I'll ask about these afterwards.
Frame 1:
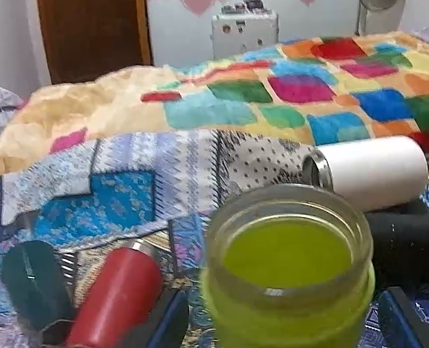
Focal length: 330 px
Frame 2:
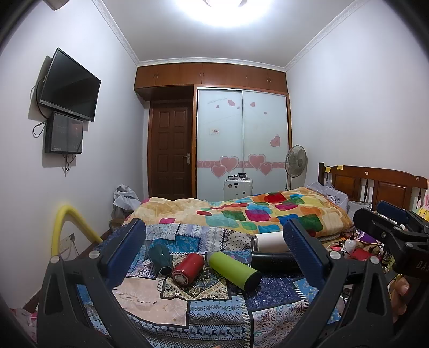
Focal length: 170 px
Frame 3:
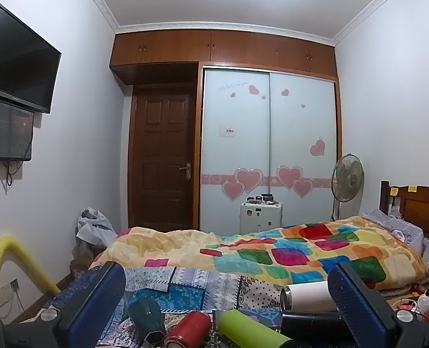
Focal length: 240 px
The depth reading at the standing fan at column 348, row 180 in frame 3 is 74.2 inches.
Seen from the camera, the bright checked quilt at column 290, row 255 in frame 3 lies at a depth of 39.5 inches.
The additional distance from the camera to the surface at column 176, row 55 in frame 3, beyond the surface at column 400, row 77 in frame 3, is 39.7 inches.
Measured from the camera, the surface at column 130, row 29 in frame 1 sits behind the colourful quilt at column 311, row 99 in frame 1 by 67.0 inches.
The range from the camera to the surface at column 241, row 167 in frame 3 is 95.7 inches.
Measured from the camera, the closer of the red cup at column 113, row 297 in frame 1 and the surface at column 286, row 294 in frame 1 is the surface at column 286, row 294 in frame 1.
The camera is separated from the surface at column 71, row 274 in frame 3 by 63.0 inches.
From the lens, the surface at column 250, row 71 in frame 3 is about 95.6 inches away.
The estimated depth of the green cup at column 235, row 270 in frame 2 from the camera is 14.7 inches.
